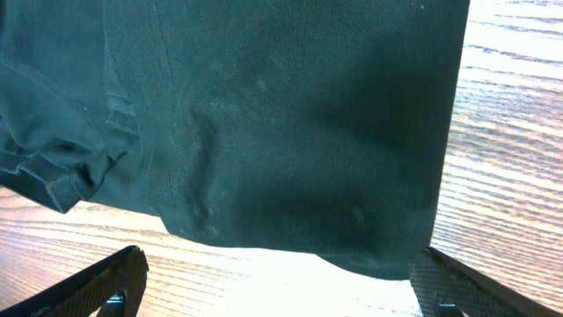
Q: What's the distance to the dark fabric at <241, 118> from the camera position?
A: about 135 mm
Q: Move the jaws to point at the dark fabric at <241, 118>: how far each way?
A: left 18 mm; up 32 mm
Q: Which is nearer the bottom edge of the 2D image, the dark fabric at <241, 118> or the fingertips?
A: the fingertips
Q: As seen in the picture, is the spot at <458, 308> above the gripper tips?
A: no
